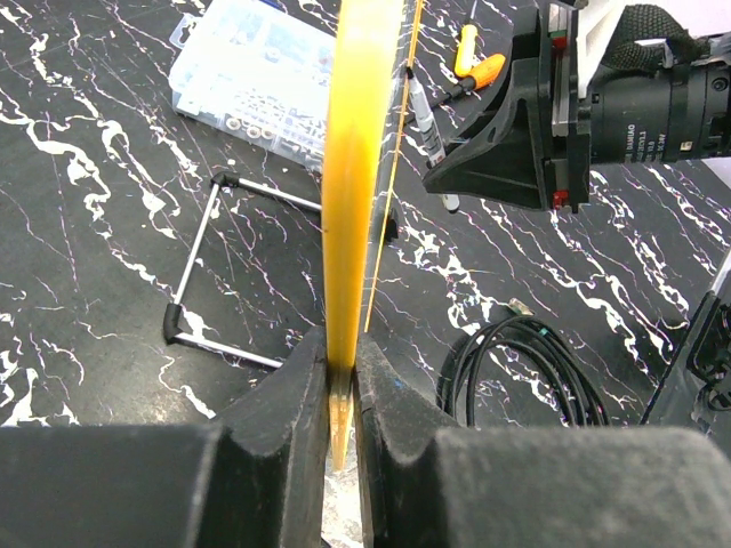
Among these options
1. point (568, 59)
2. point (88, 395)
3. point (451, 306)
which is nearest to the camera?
point (568, 59)

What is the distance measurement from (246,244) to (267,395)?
1.096 feet

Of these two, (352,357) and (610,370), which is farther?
(610,370)

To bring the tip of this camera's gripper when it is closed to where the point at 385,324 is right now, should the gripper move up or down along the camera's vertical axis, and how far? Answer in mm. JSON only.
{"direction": "down", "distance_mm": 25}

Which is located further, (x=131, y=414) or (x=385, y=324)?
(x=385, y=324)

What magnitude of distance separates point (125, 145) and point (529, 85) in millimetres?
329

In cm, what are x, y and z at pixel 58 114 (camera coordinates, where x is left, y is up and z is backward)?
(25.0, 13.0, -39.2)

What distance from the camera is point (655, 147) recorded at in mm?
240

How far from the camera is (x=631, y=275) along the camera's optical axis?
58.0 cm

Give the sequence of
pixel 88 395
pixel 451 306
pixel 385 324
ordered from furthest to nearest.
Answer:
1. pixel 451 306
2. pixel 385 324
3. pixel 88 395

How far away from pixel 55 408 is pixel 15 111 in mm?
239

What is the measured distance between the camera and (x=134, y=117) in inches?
16.43

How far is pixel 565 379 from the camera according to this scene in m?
0.479

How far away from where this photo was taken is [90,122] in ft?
1.311

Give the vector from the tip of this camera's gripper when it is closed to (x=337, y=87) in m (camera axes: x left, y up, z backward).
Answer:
(-0.005, 0.039, 0.097)

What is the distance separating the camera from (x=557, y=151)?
0.257 m

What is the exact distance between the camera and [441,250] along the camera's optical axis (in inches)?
19.18

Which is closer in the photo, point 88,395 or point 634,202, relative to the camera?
point 88,395

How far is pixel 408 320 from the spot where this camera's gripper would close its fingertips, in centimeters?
29.7

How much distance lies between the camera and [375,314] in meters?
0.431

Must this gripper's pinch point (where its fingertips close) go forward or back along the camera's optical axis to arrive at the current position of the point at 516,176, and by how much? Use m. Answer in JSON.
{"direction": "forward", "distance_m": 0.143}

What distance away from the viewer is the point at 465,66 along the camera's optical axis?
0.598 metres

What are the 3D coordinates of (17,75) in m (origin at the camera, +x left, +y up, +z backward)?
(0.285, 0.162, -0.391)

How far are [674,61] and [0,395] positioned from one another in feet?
1.370

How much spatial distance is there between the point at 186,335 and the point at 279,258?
102 mm

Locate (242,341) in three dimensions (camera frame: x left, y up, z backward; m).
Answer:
(0.095, -0.052, -0.378)

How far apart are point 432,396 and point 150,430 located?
40.5 centimetres
